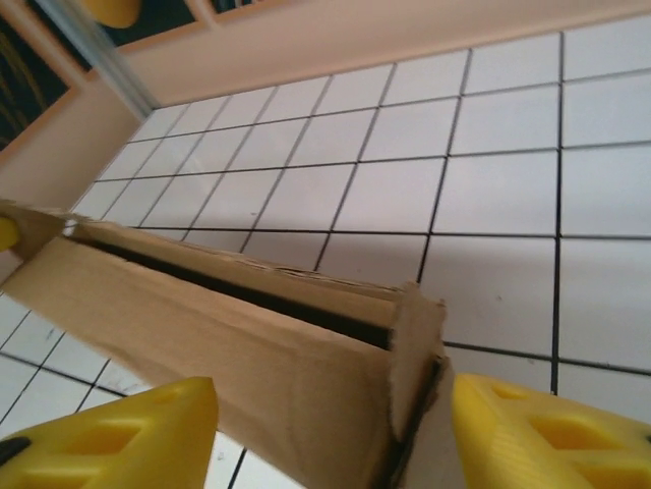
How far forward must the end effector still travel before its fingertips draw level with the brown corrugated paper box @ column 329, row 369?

~36 mm

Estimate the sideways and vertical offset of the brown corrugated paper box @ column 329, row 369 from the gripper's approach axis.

left by 1 mm, then down by 25 mm

